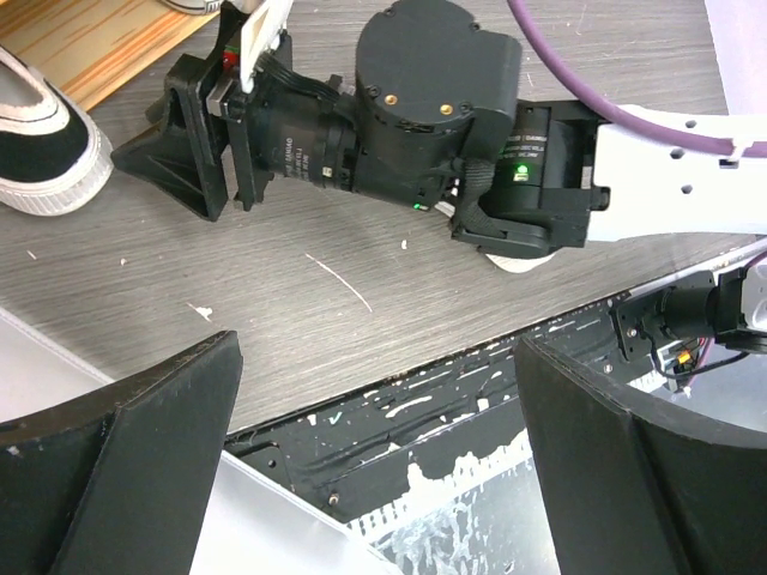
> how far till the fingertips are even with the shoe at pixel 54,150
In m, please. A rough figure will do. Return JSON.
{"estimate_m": 0.15}
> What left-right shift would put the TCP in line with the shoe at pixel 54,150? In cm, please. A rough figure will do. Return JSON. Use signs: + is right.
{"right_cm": -19}
